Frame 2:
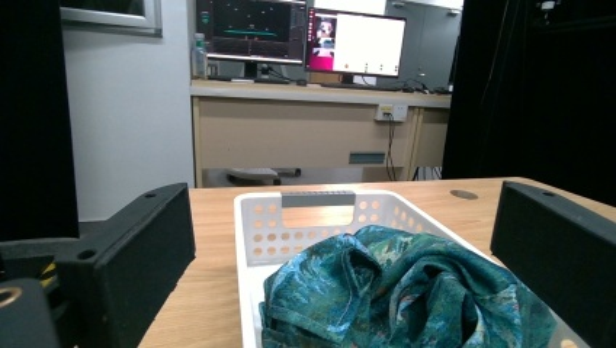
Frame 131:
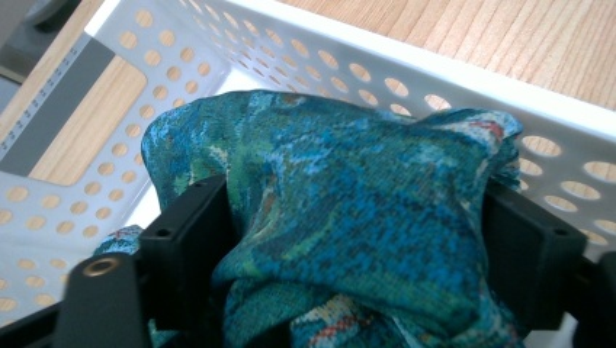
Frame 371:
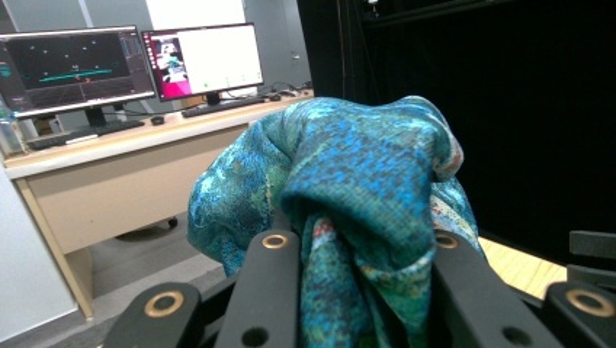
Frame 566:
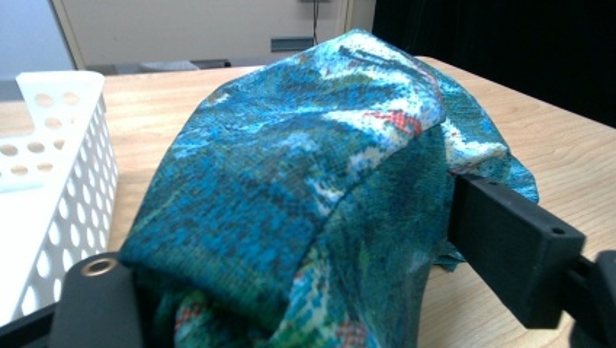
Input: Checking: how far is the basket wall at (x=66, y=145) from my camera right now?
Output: 0.13 meters
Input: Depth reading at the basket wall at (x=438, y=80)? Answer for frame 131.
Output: 0.08 meters
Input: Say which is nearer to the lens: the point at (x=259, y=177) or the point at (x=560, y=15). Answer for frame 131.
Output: the point at (x=259, y=177)
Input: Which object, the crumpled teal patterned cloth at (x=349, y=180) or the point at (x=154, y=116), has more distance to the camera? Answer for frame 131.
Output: the point at (x=154, y=116)
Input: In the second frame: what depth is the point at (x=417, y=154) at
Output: 0.06 meters
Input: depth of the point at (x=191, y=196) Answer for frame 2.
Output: 0.49 meters
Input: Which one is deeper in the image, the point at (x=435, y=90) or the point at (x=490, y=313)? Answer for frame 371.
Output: the point at (x=435, y=90)
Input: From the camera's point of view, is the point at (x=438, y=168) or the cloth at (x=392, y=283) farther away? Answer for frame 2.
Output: the point at (x=438, y=168)
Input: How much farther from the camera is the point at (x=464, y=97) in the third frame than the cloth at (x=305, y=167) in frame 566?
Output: 1.12 meters
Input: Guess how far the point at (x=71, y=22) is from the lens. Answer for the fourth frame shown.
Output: 1.12 meters
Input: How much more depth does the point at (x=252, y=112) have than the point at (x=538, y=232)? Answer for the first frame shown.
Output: 1.39 meters
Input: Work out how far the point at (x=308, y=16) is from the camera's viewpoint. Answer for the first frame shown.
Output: 1.74 meters
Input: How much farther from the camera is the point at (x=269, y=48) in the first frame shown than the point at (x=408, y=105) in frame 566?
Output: 1.69 meters
